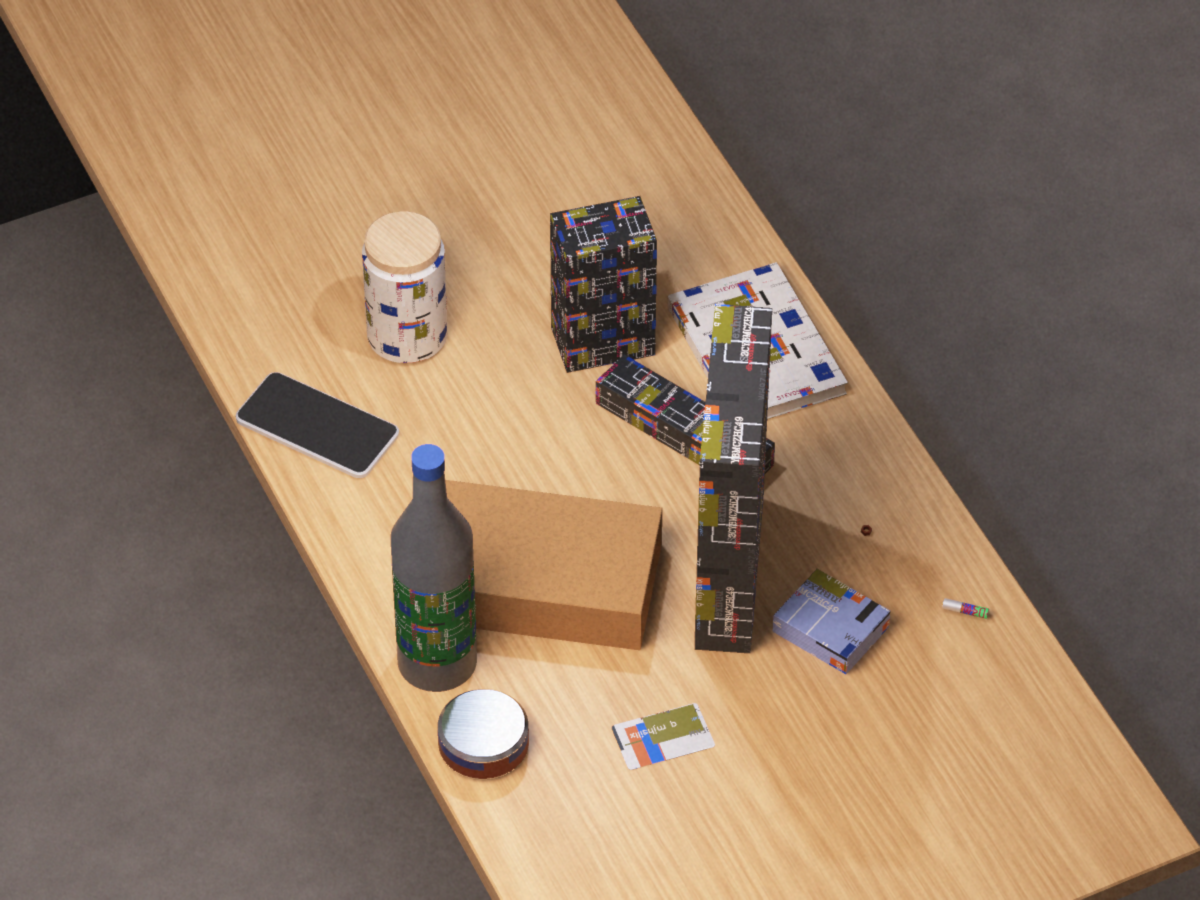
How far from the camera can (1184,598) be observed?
5.091 metres

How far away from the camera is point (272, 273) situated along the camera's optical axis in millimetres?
4431

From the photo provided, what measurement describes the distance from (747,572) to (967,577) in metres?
0.268

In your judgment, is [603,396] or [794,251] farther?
[794,251]

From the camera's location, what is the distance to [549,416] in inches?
169.55

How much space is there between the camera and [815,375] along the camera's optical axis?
4.318m

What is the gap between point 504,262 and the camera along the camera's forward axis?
4.441 m

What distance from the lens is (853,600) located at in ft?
13.525

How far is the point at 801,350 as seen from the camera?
4339mm

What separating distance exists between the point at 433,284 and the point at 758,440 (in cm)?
49.6

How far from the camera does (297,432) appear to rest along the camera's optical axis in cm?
428.2

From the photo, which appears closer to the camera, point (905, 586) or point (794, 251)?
point (905, 586)

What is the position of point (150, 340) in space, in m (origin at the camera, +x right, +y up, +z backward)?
(-0.557, 0.136, -5.352)

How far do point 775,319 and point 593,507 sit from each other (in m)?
0.336

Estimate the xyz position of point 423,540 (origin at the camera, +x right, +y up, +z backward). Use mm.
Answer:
(-161, -82, -3930)

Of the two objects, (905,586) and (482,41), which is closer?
(905,586)

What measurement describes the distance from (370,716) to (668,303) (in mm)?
814
